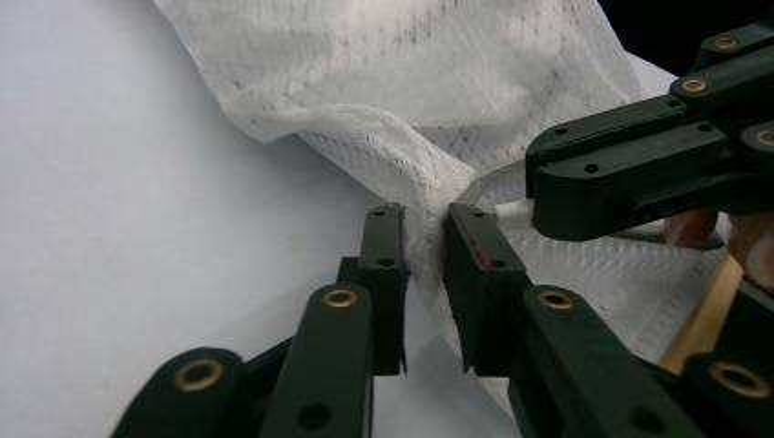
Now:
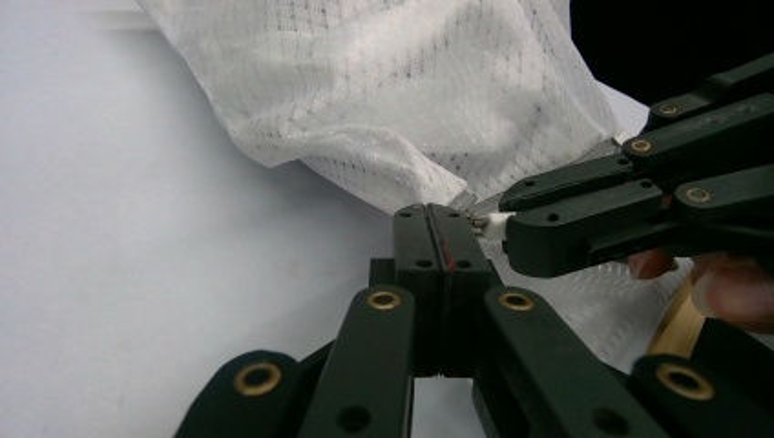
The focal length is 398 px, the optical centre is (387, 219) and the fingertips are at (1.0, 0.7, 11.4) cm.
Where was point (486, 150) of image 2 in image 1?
[496, 121]
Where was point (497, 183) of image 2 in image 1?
[506, 155]
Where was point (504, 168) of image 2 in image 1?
[515, 139]
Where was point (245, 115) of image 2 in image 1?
[237, 87]
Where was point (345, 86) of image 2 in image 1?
[345, 54]
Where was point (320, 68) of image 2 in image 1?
[316, 34]
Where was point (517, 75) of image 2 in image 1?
[533, 37]
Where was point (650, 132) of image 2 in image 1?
[704, 70]
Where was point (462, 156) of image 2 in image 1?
[470, 127]
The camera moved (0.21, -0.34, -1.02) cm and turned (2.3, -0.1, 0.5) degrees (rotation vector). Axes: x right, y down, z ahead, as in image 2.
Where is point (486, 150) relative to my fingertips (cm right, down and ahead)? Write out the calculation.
Match in image 1: (496, 121)
Lens distortion: small
With the camera's turn undone = (496, 121) rotated by (-2.3, 0.1, -0.5) degrees = (495, 137)
Disparity in y = 137 - 150 = -13 px
Pixels from centre = 137 - 219 = -82 px
Depth = (focal length × move down - pixels from centre × move ahead) / disparity = (398 × (-0.34) - (-82) × (-1.02)) / (-13) = (-135.32 - 83.64) / (-13) = -218.96 / (-13) = 16.8 cm
Right of the camera = (x - centre x) × depth / focal length = (486 - 387) × 16.8 / 398 = 4.2 cm
Down from the camera = (y - centre y) × depth / focal length = (150 - 219) × 16.8 / 398 = -2.9 cm
Offset = (right, down, depth) - fingertips = (4.2, -2.9, 16.8) - (1.0, 0.7, 11.4) = (3.2, -3.6, 5.4) cm
If I closed now, would that point be between the fingertips? no
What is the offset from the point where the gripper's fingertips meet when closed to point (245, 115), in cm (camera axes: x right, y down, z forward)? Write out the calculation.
Match in image 1: (237, 87)
Lens distortion: small
With the camera's turn undone = (237, 87) rotated by (-2.3, 0.1, -0.5) degrees = (239, 106)
Disparity in y = 106 - 115 = -9 px, too small to triangulate
Depth ≈ 17.2 cm
Right of the camera = (x - centre x) × depth / focal length = (245 - 387) × 17.2 / 398 = -6.1 cm
Down from the camera = (y - centre y) × depth / focal length = (115 - 219) × 17.2 / 398 = -4.5 cm
Offset = (right, down, depth) - fingertips = (-6.1, -4.5, 17.2) - (1.0, 0.7, 11.4) = (-7.1, -5.2, 5.8) cm
If I closed now, would that point be between the fingertips? no
